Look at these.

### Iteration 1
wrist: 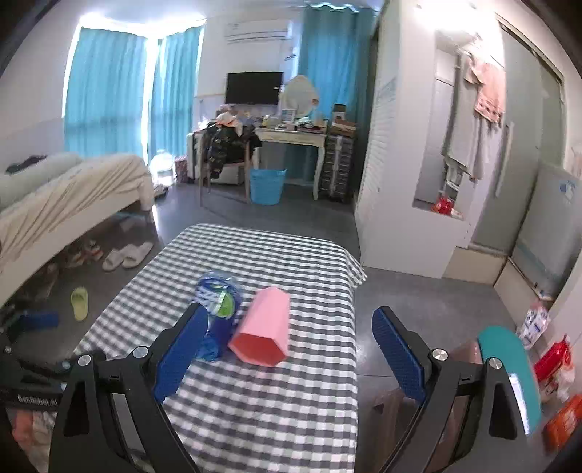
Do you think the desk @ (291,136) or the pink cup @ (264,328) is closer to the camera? Closer: the pink cup
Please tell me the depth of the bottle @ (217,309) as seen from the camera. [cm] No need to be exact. It's roughly 24 cm from the lens.
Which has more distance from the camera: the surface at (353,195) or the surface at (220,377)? The surface at (353,195) sits farther back.
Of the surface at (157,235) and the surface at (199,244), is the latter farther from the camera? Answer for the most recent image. no

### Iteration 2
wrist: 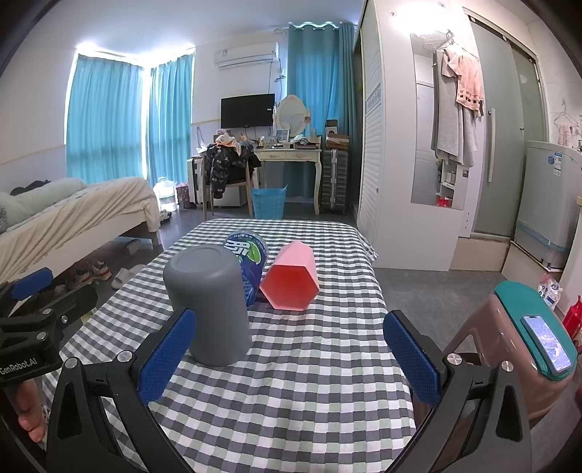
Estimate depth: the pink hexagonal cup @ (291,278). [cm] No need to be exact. Estimated at 25 cm.
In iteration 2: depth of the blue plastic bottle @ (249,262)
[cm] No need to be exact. 26 cm or so.
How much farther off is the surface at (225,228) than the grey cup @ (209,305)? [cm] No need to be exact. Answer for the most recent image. It's 37 cm deeper.
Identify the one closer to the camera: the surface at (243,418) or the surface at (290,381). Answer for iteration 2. The surface at (243,418) is closer.
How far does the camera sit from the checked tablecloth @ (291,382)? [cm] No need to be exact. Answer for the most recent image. Estimated at 17 cm.
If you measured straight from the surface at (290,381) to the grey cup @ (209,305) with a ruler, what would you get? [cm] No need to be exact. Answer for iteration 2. roughly 10 cm
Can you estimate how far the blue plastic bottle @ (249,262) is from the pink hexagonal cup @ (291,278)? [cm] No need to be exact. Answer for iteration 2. Roughly 5 cm in a straight line.
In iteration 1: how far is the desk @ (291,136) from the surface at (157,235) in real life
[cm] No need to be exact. I get 157 cm.
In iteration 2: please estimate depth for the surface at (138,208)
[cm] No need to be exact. Close to 136 cm.
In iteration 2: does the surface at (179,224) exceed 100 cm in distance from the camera yes
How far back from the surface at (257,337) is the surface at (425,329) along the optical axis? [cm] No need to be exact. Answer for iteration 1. Close to 69 cm.
